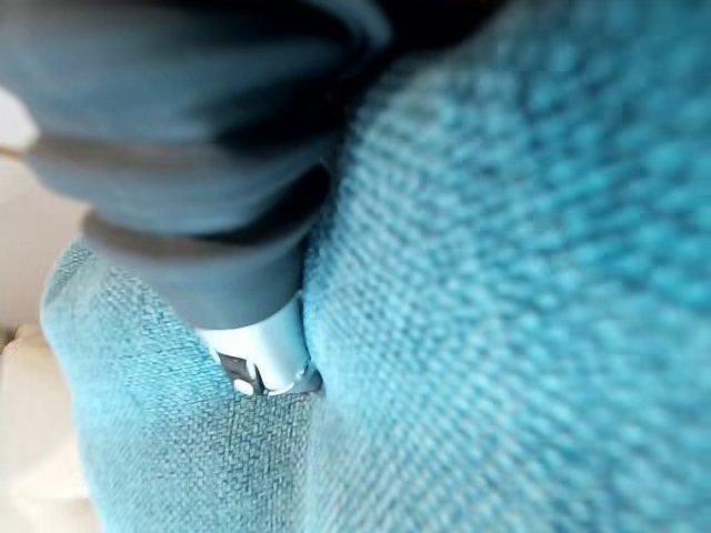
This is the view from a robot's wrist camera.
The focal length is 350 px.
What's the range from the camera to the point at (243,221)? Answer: It's roughly 66 millimetres from the lens.
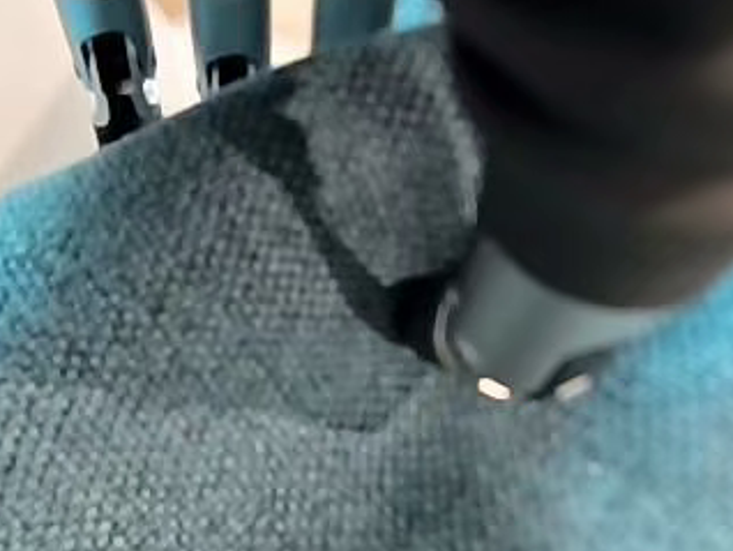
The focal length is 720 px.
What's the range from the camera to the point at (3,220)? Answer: It's roughly 104 millimetres from the lens.
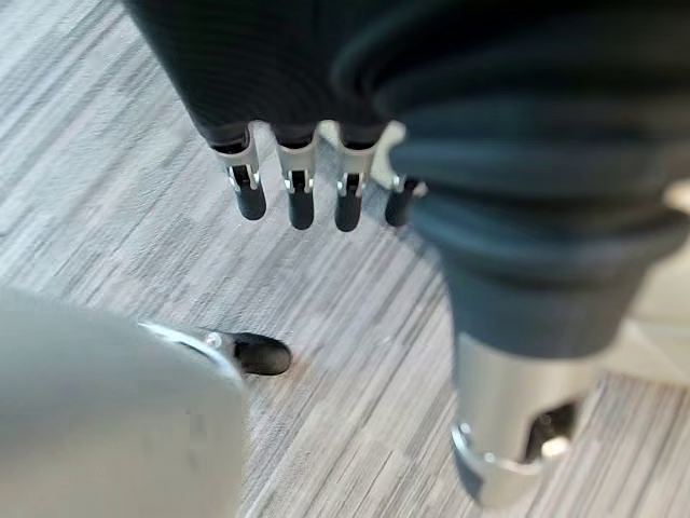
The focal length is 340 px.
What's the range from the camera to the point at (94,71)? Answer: It's roughly 526 millimetres from the lens.
